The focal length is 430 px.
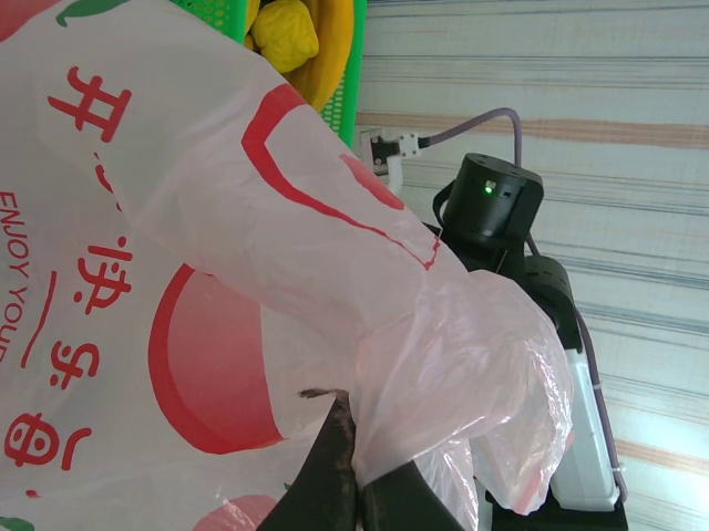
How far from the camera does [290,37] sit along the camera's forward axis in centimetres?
44.6

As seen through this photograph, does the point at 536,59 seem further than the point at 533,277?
Yes

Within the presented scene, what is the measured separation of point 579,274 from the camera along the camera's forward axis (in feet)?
2.418

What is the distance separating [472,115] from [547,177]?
0.173 m

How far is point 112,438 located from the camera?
0.493 feet

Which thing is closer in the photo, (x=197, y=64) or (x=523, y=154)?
(x=197, y=64)

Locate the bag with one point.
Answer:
[222, 221]

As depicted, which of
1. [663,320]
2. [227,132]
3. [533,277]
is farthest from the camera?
[663,320]

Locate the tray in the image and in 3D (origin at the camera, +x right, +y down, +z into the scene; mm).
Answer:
[356,66], at (8, -253, 554)

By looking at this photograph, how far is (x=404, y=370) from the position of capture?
76 mm

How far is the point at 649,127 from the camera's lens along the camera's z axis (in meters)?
0.687

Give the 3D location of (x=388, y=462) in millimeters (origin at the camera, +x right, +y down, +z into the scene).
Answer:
(6, 30, 65)

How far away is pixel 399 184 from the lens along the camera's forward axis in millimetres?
382

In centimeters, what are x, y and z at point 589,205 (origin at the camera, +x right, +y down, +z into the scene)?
(40.6, -9.7, 72.5)

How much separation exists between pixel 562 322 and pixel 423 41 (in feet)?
2.105

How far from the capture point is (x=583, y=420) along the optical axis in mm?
369

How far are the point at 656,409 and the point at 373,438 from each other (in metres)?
0.847

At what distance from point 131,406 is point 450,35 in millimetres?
821

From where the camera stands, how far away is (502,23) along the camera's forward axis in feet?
2.454
